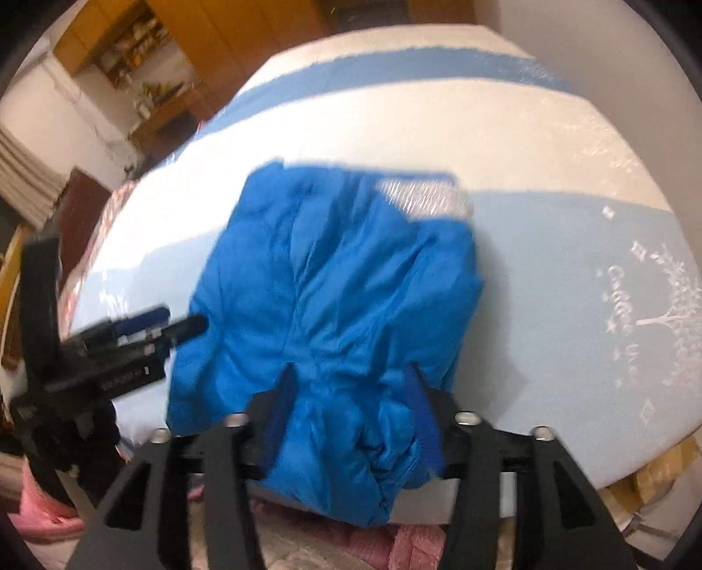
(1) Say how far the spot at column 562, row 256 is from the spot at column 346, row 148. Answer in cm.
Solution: 33.7 cm
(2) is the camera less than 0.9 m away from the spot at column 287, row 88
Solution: yes
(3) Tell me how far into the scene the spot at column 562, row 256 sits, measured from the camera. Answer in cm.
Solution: 23.0 cm
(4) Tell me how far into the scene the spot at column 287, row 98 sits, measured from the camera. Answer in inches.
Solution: 20.5 in
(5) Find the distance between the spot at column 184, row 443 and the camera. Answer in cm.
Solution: 6.7 cm
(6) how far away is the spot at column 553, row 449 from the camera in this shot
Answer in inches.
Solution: 2.2 in
